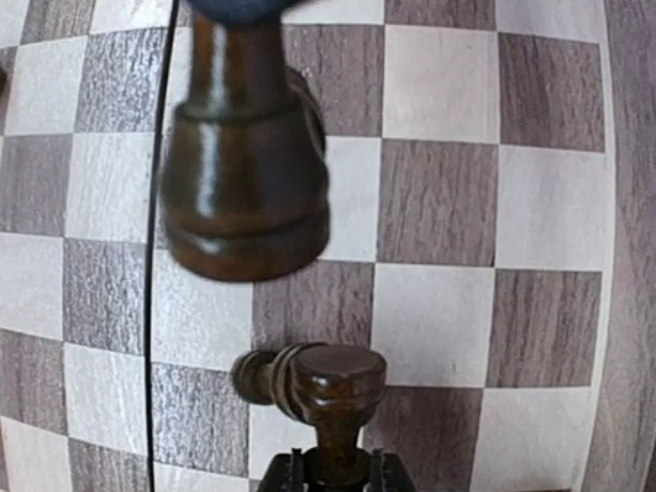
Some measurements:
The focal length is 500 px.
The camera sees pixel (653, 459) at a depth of 14 centimeters.
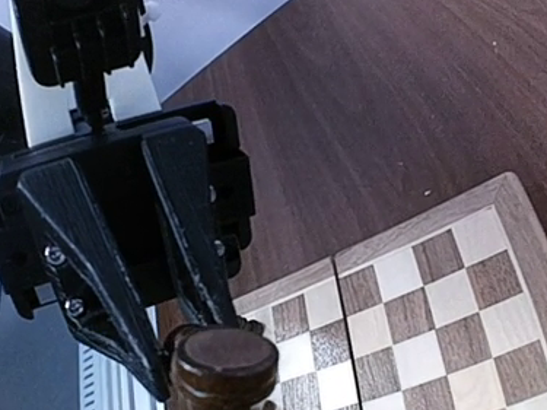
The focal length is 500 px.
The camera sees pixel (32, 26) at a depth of 12 centimeters.
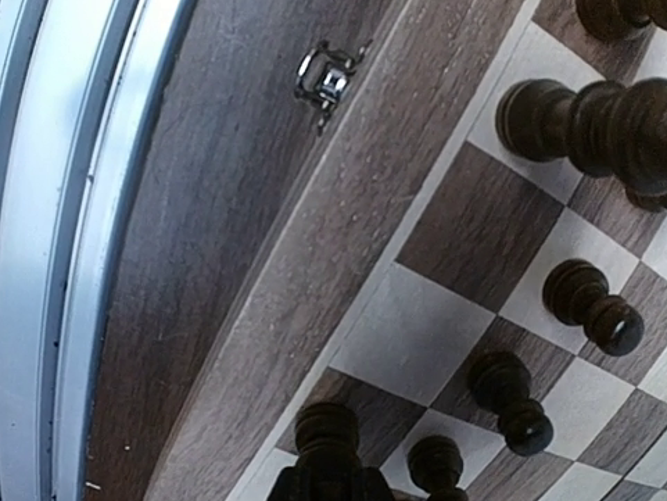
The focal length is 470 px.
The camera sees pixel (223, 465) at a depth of 12 centimeters.
